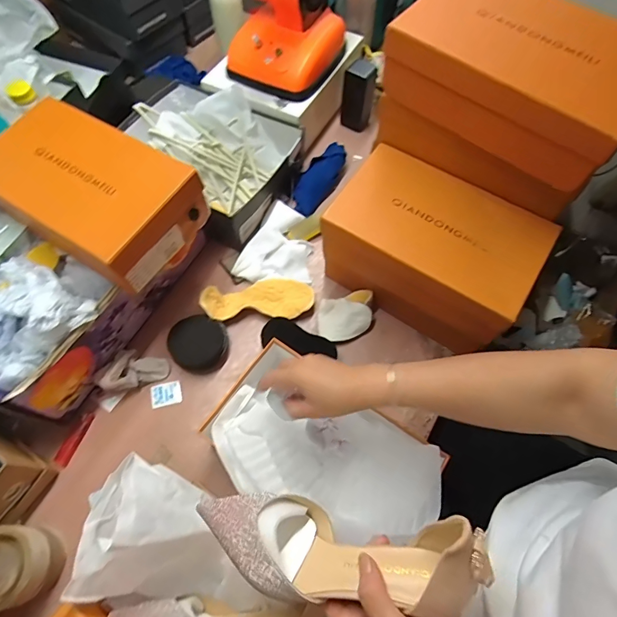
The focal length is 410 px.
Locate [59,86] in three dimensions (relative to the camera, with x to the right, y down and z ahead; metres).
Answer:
(-0.518, -0.462, 0.858)

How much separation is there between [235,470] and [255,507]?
0.327 feet

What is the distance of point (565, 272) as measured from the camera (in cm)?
116.7

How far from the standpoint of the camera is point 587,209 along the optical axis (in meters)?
1.037

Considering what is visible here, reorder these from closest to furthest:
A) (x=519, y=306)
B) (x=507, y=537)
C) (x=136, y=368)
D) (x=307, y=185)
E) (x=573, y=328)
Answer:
(x=507, y=537) < (x=519, y=306) < (x=136, y=368) < (x=307, y=185) < (x=573, y=328)

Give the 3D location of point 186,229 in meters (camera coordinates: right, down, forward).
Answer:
(-0.174, -0.113, 0.587)

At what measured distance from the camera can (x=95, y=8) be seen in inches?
35.31

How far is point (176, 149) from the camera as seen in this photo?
79.9 centimetres

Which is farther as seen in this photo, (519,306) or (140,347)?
(140,347)

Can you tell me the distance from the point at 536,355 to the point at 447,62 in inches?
13.61

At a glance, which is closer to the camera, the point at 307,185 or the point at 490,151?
the point at 490,151

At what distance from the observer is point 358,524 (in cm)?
49.7

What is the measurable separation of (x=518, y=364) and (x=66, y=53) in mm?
1226

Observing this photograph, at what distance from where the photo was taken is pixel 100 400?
0.639m

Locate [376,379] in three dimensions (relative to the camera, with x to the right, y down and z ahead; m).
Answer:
(0.076, 0.079, 0.456)

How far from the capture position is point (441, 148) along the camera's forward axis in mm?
573

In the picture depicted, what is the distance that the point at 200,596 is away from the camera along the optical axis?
51.3 centimetres

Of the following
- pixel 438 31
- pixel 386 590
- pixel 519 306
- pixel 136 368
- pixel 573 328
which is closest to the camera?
pixel 386 590

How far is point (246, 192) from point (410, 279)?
1.313 ft

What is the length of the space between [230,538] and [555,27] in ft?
2.114

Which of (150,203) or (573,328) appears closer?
(150,203)

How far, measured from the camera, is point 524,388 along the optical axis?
38.6 centimetres

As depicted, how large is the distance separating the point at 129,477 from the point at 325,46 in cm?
80.5
